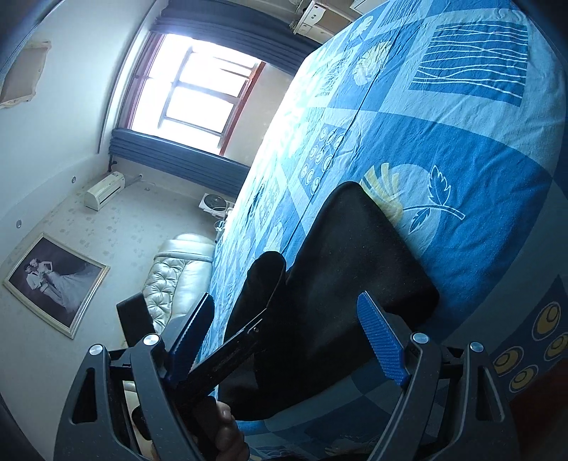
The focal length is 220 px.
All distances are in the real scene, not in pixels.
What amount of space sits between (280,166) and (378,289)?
63.5 centimetres

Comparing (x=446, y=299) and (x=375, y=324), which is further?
(x=446, y=299)

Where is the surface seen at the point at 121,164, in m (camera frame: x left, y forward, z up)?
(2.746, 2.684, 1.213)

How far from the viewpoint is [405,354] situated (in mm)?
65

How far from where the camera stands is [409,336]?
7.2 centimetres

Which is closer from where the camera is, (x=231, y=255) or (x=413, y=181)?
(x=413, y=181)

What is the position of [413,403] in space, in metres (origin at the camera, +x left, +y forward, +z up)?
(-0.036, 0.040, -0.047)

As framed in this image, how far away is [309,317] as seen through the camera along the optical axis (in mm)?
211

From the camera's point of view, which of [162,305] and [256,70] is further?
[256,70]

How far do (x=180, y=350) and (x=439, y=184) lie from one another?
7.95 inches

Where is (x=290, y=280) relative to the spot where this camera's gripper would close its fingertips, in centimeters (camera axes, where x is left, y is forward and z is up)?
(-0.4, 13.7, -1.7)

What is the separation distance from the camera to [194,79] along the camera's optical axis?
7.888 feet

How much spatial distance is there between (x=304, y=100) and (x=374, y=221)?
2.430 feet

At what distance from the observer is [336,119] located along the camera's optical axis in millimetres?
379

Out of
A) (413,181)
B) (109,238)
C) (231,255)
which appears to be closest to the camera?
(413,181)

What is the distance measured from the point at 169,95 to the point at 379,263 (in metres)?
3.662

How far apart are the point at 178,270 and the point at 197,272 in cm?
18.4

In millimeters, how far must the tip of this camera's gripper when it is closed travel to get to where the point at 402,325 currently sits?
70

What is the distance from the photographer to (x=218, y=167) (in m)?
2.946

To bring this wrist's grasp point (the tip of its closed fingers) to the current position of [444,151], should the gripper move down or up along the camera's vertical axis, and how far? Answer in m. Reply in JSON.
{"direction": "up", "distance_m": 0.110}

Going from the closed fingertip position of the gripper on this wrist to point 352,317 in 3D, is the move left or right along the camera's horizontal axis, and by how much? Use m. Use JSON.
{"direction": "right", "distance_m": 0.050}

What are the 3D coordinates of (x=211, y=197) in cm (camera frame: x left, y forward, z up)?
(106.8, 292.6, 56.9)

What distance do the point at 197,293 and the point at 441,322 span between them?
1.641 meters

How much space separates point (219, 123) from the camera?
285.0 centimetres

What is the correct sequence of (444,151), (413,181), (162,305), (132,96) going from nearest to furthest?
(444,151)
(413,181)
(162,305)
(132,96)

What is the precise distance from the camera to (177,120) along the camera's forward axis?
2686 millimetres

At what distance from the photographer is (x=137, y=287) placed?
5.203 ft
